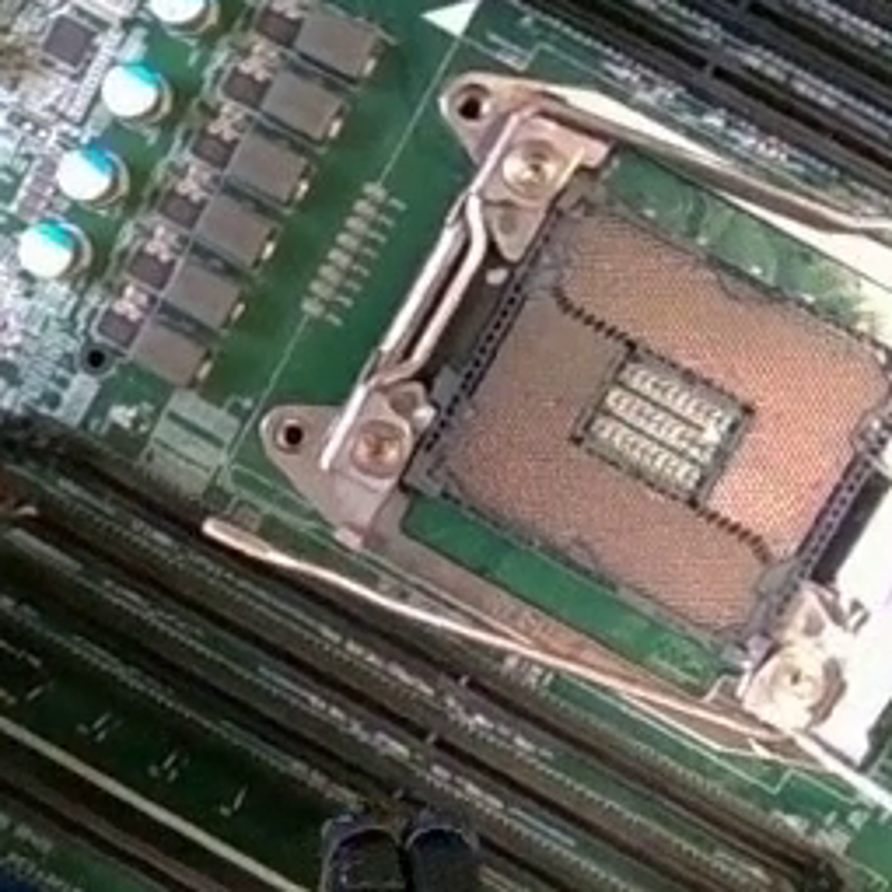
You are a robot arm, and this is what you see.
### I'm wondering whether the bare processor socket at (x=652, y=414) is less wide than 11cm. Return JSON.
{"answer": true}

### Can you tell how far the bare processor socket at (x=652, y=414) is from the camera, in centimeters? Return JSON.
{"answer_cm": 20.3}

